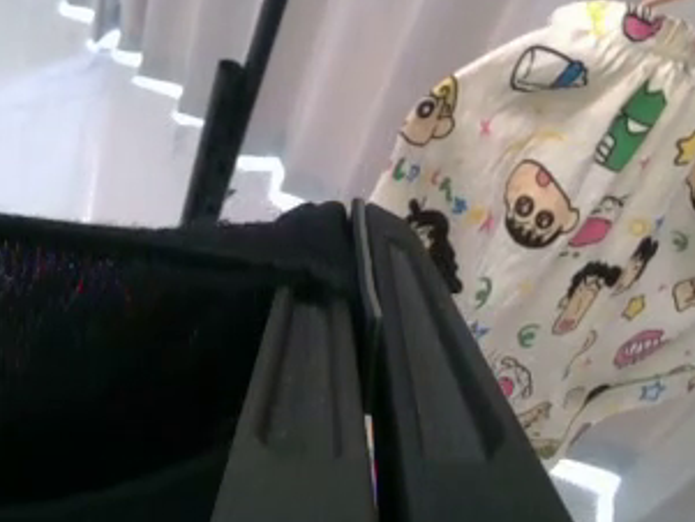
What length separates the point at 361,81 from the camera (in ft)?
4.094

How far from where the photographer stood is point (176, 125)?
1.573m

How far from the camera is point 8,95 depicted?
157.9 centimetres

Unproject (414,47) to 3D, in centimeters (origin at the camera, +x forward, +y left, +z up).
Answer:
(116.4, -10.2, 33.3)

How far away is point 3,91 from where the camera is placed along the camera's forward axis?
158.1 cm

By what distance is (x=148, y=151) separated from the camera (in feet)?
5.202

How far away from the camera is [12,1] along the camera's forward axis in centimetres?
179.7

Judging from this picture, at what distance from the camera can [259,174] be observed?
4.871ft

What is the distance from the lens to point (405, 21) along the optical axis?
1157 mm

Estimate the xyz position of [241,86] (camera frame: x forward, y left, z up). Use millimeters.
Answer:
(717, 104, 170)

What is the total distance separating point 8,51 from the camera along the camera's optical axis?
1671 mm
